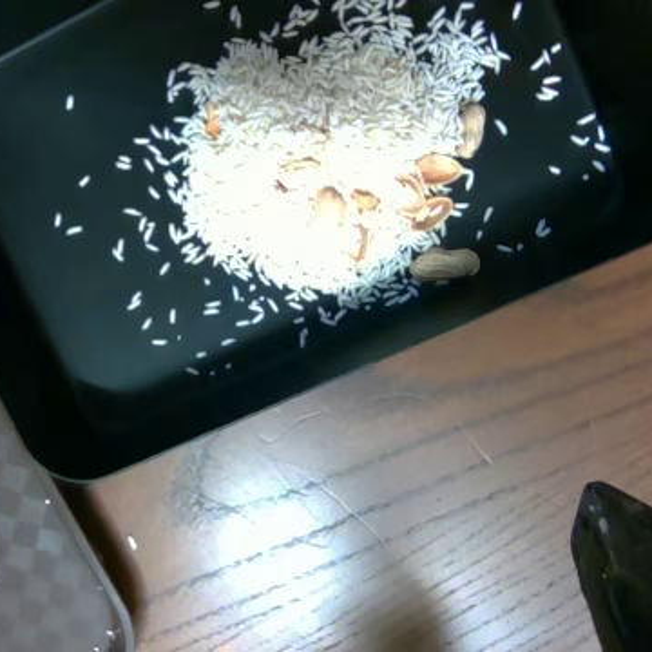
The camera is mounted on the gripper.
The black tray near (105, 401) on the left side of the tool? yes
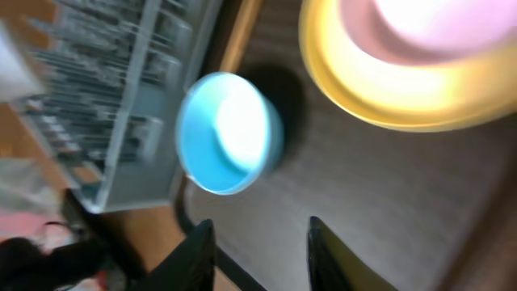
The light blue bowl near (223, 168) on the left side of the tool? yes
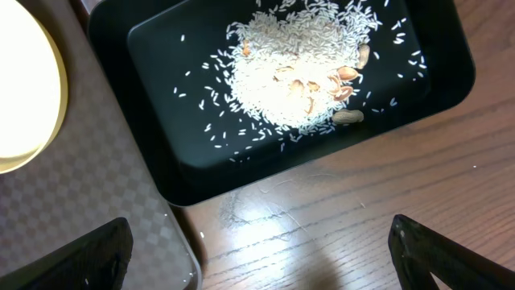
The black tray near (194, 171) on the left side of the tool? yes
